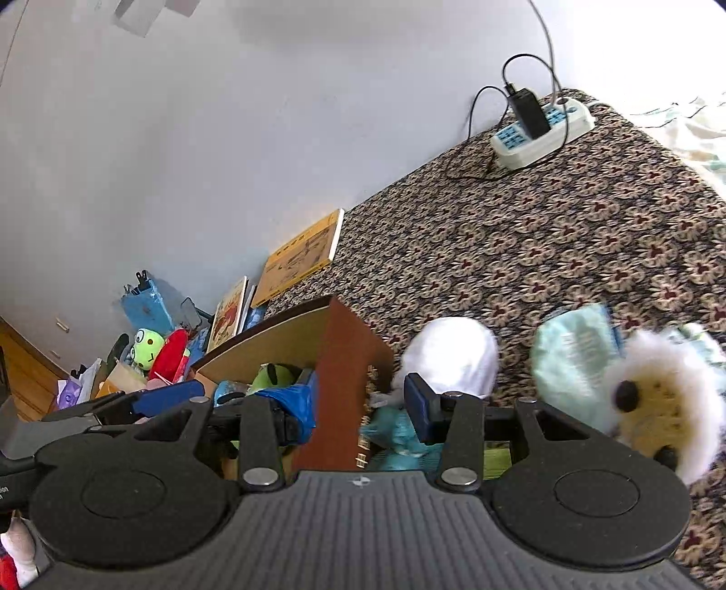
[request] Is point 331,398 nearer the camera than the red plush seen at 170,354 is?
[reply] Yes.
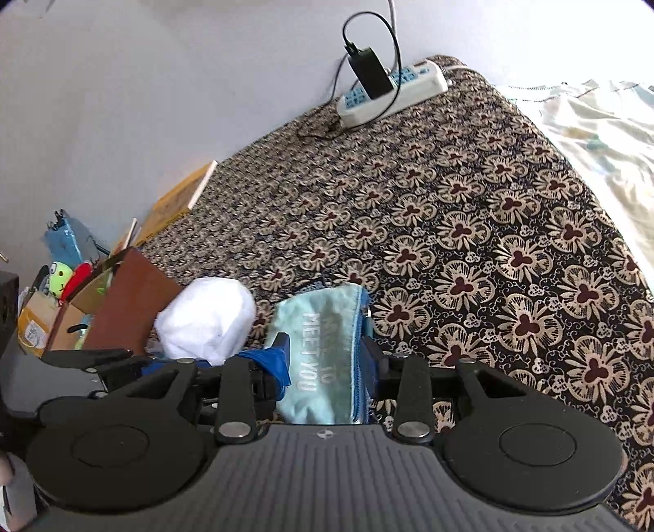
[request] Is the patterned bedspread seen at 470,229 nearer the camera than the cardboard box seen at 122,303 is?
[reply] Yes.
